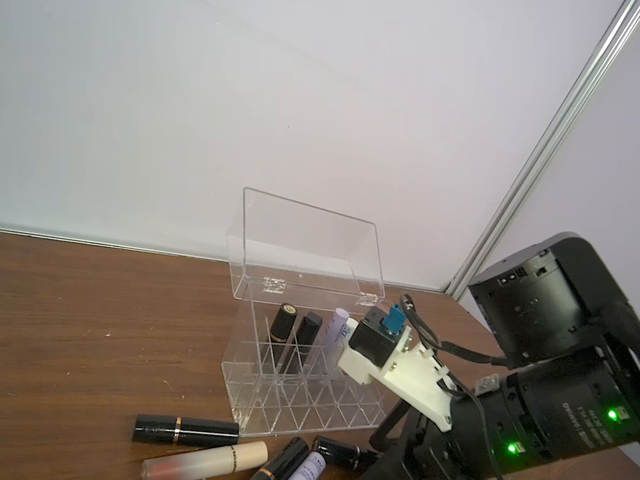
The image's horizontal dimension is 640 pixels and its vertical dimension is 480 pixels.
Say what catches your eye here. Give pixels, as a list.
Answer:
- clear organizer (298, 382)

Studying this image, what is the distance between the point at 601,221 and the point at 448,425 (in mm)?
618

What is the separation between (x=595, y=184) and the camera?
27.46 inches

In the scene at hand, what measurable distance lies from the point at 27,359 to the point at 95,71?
0.990ft

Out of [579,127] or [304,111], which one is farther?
[579,127]

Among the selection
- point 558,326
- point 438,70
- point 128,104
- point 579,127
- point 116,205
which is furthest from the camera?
point 579,127

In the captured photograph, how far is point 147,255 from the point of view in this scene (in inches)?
19.67

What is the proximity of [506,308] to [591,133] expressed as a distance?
2.225 ft

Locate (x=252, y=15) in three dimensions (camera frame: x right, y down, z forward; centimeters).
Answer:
(-8.2, -24.7, 47.2)

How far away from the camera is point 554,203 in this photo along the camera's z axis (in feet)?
2.458

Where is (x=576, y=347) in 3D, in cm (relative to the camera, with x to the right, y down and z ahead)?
(14.5, 5.7, 20.4)

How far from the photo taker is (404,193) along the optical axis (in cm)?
70.6

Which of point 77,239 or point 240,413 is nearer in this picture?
point 240,413

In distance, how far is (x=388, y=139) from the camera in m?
0.637

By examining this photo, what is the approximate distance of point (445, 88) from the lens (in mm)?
638

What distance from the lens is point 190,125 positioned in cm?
49.5

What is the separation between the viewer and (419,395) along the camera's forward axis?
250mm

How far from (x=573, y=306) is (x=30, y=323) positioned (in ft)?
1.412
